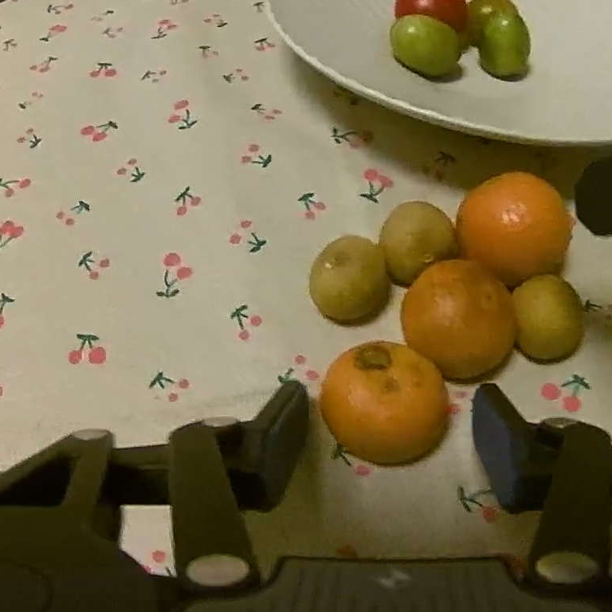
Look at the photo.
Would turning the camera left swing it toward or away from the green fruit at <428, 45>? away from
In photo terms, if a rope tied to the cherry-print cloth at <42, 214> is pulled leftwards, does the cherry-print cloth at <42, 214> move toward the centre or away from the centre? away from the centre
